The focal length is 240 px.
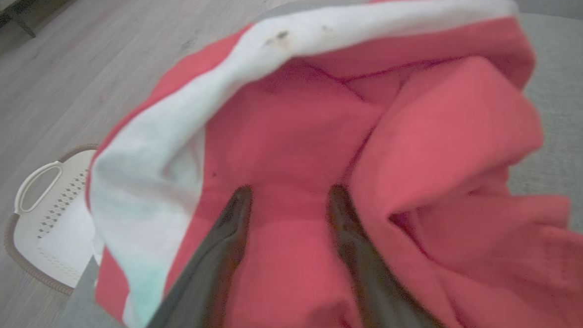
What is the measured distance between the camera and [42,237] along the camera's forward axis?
0.45 m

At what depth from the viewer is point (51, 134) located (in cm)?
74.2

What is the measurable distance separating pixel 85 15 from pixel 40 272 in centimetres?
129.4

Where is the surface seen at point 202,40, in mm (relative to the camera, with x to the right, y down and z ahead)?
(-334, -464, 919)

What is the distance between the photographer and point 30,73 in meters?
0.92

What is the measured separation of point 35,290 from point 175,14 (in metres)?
1.07

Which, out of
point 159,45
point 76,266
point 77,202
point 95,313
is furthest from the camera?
point 159,45

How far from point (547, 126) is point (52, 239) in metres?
0.74

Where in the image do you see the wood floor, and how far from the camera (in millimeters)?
(96, 59), 925 millimeters

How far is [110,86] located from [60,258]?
2.095 feet

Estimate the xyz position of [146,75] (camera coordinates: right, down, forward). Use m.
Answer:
(-0.506, -0.311, 0.847)

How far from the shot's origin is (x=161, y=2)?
1.10m

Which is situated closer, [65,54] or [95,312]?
[95,312]

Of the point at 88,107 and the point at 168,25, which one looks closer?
the point at 88,107

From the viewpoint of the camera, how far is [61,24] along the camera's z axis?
1.10 m

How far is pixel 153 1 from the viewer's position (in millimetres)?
1112

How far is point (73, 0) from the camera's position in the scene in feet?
3.98

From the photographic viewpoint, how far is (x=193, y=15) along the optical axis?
1020 millimetres
